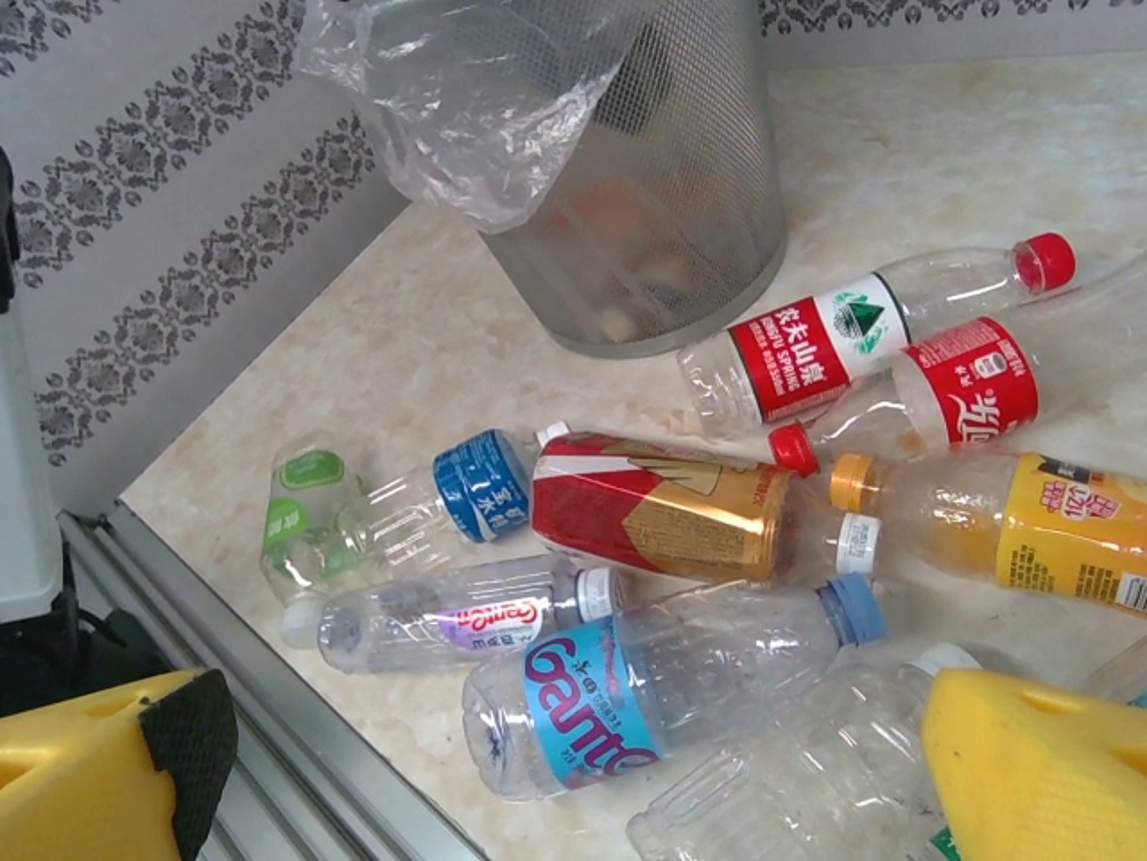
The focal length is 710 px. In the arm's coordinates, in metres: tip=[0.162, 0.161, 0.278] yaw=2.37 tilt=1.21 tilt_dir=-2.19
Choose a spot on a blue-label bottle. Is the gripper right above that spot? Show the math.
Blue-label bottle: pixel (470, 487)
Going straight down, the gripper lands: below the image
Offset right in the image ≈ -0.151 m
Offset up in the image ≈ 0.230 m
Image right, in the arm's axes = (cos(yaw), sin(yaw)) = (cos(2.37), sin(2.37)) = (-0.717, 0.697)
Image up, in the arm's axes = (-sin(yaw), cos(yaw)) = (-0.697, -0.717)
Move = offset right * image right + offset up * image up = -0.151 * (-0.717, 0.697) + 0.230 * (-0.697, -0.717) = (-0.052, -0.270) m
Goal = tip + move = (0.162, 0.161) + (-0.052, -0.270) = (0.110, -0.109) m
Length of the move = sqrt((-0.052)^2 + (-0.270)^2) = 0.275 m
Lined up (within 0.02 m)? 0.275 >= 0.02, so no
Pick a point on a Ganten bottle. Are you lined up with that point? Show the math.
Ganten bottle: pixel (599, 691)
Going straight down, the gripper lands: below the image
Offset right in the image ≈ -0.069 m
Offset up in the image ≈ 0.087 m
Image right, in the arm's axes = (cos(yaw), sin(yaw)) = (cos(2.37), sin(2.37)) = (-0.717, 0.697)
Image up, in the arm's axes = (-sin(yaw), cos(yaw)) = (-0.697, -0.717)
Move = offset right * image right + offset up * image up = -0.069 * (-0.717, 0.697) + 0.087 * (-0.697, -0.717) = (-0.011, -0.110) m
Goal = tip + move = (0.162, 0.161) + (-0.011, -0.110) = (0.151, 0.051) m
Length of the move = sqrt((-0.011)^2 + (-0.110)^2) = 0.111 m
Lined up (within 0.02 m)? 0.111 >= 0.02, so no
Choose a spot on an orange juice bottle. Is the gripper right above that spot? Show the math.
Orange juice bottle: pixel (1060, 547)
Going straight down, the gripper lands: below the image
Offset right in the image ≈ 0.128 m
Offset up in the image ≈ 0.121 m
Image right, in the arm's axes = (cos(yaw), sin(yaw)) = (cos(2.37), sin(2.37)) = (-0.717, 0.697)
Image up, in the arm's axes = (-sin(yaw), cos(yaw)) = (-0.697, -0.717)
Move = offset right * image right + offset up * image up = 0.128 * (-0.717, 0.697) + 0.121 * (-0.697, -0.717) = (-0.176, 0.002) m
Goal = tip + move = (0.162, 0.161) + (-0.176, 0.002) = (-0.014, 0.163) m
Length of the move = sqrt((-0.176)^2 + 0.002^2) = 0.176 m
Lined up (within 0.02 m)? 0.176 >= 0.02, so no
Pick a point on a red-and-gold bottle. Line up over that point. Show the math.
Red-and-gold bottle: pixel (653, 510)
Going straight down, the gripper lands: below the image
Offset right in the image ≈ -0.038 m
Offset up in the image ≈ 0.177 m
Image right, in the arm's axes = (cos(yaw), sin(yaw)) = (cos(2.37), sin(2.37)) = (-0.717, 0.697)
Image up, in the arm's axes = (-sin(yaw), cos(yaw)) = (-0.697, -0.717)
Move = offset right * image right + offset up * image up = -0.038 * (-0.717, 0.697) + 0.177 * (-0.697, -0.717) = (-0.096, -0.153) m
Goal = tip + move = (0.162, 0.161) + (-0.096, -0.153) = (0.066, 0.008) m
Length of the move = sqrt((-0.096)^2 + (-0.153)^2) = 0.181 m
Already lined up (within 0.02 m)? 0.181 >= 0.02, so no
